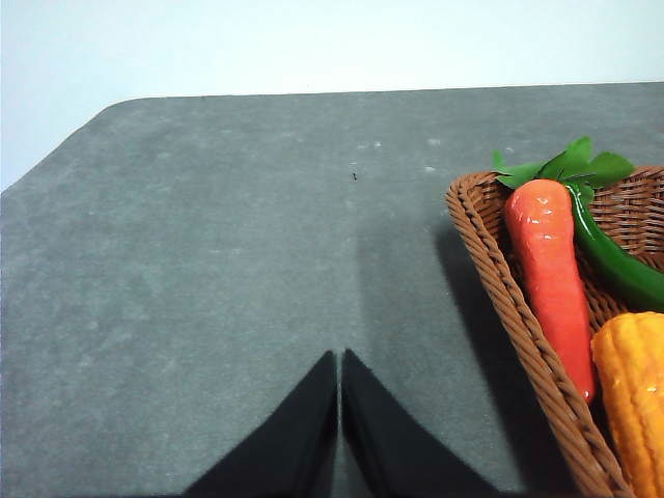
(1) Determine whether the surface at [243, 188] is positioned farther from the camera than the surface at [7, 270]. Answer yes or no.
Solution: yes
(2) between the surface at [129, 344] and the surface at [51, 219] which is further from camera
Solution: surface at [51, 219]
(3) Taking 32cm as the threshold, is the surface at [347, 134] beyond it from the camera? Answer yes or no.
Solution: yes
